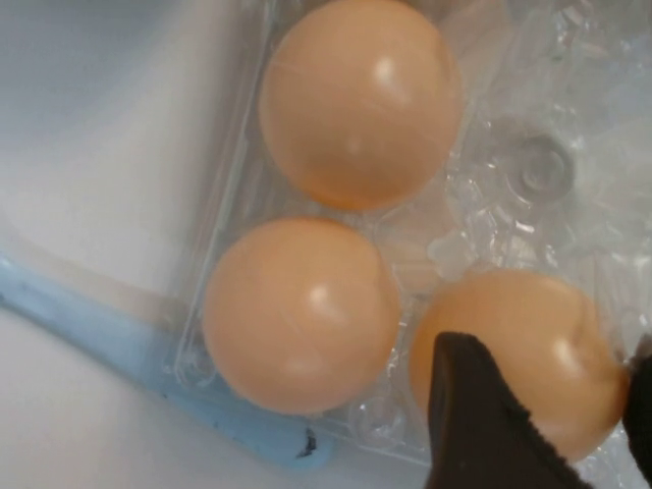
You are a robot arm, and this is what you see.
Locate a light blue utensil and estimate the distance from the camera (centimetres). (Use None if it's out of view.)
[103, 326], 19.2 centimeters
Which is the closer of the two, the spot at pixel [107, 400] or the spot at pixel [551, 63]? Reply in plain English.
Going with the spot at pixel [551, 63].
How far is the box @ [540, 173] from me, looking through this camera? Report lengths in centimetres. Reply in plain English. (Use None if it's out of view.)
Depth: 16.9 centimeters.
